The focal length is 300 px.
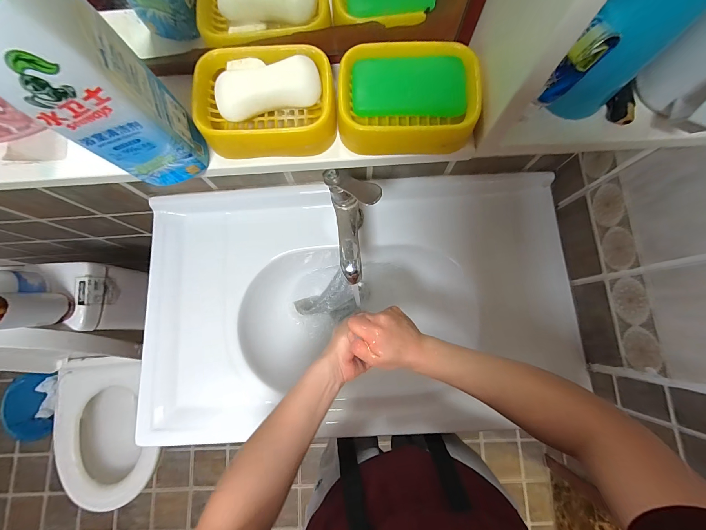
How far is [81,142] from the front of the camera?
204 millimetres

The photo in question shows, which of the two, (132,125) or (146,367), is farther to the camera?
(146,367)

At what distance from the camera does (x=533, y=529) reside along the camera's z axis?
121.0 centimetres

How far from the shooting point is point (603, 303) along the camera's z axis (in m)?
0.490

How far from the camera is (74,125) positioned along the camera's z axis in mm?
190

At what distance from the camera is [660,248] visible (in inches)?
15.43

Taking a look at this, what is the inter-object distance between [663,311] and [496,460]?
118.9cm

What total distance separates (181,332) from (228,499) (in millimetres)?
362

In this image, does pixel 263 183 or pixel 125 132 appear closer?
pixel 125 132

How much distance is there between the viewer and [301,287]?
712 mm

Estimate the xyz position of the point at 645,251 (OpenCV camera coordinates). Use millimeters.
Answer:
(407, -19, 414)

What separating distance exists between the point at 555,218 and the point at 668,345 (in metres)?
0.277

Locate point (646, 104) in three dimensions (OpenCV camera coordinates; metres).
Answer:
(0.274, -0.149, 0.277)

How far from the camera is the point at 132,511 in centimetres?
121.9

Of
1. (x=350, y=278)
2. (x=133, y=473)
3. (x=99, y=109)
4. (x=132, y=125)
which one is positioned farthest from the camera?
(x=133, y=473)

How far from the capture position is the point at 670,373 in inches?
15.36

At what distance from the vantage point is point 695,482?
241 millimetres

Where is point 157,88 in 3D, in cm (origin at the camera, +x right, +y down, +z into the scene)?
(-15.2, -13.7, 23.1)

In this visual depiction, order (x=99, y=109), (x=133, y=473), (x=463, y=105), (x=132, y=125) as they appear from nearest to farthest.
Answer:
(x=99, y=109), (x=132, y=125), (x=463, y=105), (x=133, y=473)

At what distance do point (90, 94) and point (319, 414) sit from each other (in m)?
0.365

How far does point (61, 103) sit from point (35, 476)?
74.55 inches

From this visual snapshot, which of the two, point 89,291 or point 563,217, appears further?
point 89,291

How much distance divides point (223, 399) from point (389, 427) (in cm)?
31.5
